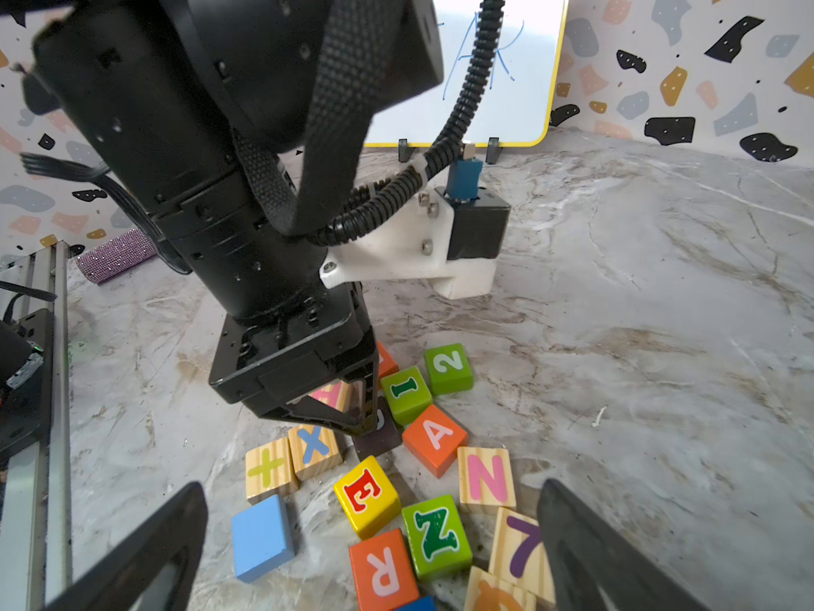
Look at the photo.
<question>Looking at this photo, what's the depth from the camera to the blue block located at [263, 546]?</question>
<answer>Approximately 18.8 cm.</answer>
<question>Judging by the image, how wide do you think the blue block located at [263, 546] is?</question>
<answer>Approximately 3.2 cm.</answer>
